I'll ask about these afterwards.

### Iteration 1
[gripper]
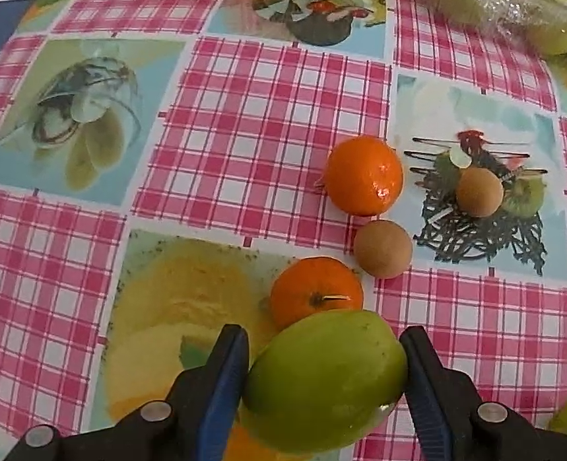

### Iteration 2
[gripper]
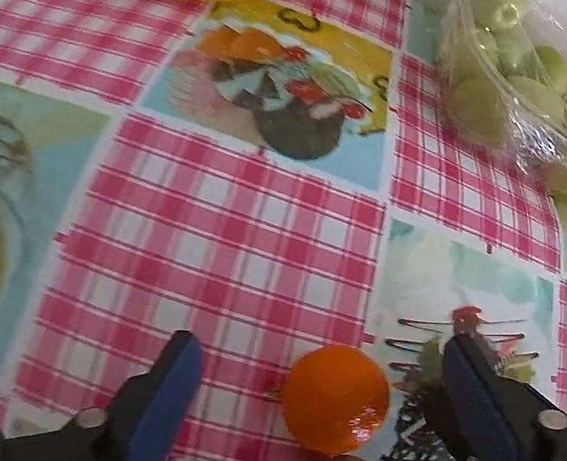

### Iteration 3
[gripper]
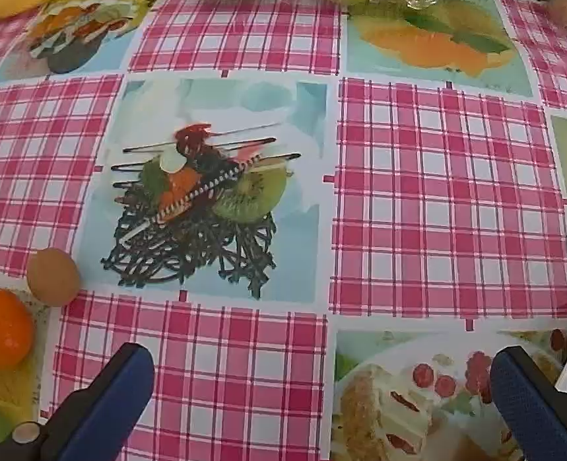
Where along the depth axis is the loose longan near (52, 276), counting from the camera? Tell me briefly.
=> Approximately 0.155 meters.
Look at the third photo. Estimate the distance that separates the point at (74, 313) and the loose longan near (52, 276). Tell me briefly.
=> Just about 0.023 meters.
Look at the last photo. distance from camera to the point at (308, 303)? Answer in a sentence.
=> It's roughly 0.166 meters from the lens.
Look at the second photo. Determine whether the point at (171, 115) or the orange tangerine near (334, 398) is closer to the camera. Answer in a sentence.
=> That would be the orange tangerine near (334, 398).
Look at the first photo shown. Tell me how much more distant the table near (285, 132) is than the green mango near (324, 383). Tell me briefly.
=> 0.116 meters farther.
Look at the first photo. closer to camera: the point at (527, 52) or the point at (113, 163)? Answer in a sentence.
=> The point at (113, 163) sits closer.
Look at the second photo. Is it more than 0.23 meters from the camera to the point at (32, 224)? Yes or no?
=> no
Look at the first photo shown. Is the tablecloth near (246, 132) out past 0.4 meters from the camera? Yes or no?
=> no
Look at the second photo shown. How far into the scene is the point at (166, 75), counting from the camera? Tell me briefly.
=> Close to 0.178 meters.
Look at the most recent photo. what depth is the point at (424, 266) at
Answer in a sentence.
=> That's 0.169 meters.
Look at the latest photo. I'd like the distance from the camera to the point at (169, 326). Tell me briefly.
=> Around 0.165 meters.
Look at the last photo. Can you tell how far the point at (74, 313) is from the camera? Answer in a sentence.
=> I'd estimate 0.168 meters.
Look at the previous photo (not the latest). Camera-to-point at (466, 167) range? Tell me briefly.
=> Depth: 0.211 meters.
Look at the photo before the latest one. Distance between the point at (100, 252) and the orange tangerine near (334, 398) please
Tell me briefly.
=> roughly 0.098 meters
